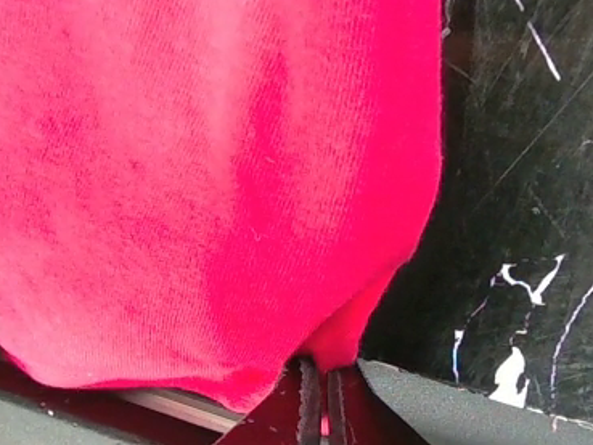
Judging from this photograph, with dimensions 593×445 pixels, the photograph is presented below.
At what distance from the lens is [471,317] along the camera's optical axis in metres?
0.12

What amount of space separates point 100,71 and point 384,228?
59mm

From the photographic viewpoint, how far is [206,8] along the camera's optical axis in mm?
108

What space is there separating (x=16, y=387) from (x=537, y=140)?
136 mm

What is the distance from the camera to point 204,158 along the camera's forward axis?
117 mm

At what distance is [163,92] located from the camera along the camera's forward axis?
116 mm

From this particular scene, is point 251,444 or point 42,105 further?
point 42,105

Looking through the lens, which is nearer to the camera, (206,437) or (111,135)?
(111,135)

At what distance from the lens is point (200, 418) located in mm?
152

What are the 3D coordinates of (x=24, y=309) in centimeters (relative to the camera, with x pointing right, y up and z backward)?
(-6.0, -1.9, -14.1)

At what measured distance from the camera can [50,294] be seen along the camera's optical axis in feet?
0.45

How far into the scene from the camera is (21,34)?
119 mm

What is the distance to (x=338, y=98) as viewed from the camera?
4.03 inches

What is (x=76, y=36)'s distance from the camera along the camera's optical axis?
0.12 metres

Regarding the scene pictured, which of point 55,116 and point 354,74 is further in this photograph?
point 55,116

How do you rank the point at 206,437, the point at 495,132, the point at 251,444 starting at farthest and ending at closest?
the point at 206,437 > the point at 495,132 > the point at 251,444

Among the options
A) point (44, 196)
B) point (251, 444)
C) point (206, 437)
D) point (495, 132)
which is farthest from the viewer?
point (206, 437)

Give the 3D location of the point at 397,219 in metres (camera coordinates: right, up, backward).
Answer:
(0.018, 0.000, -0.109)

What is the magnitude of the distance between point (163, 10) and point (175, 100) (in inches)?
0.59

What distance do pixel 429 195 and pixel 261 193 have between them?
30 millimetres

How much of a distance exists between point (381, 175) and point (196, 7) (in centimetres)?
4.1

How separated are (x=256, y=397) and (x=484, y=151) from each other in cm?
6.9

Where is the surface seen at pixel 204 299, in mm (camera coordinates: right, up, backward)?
(-18, -15, -125)
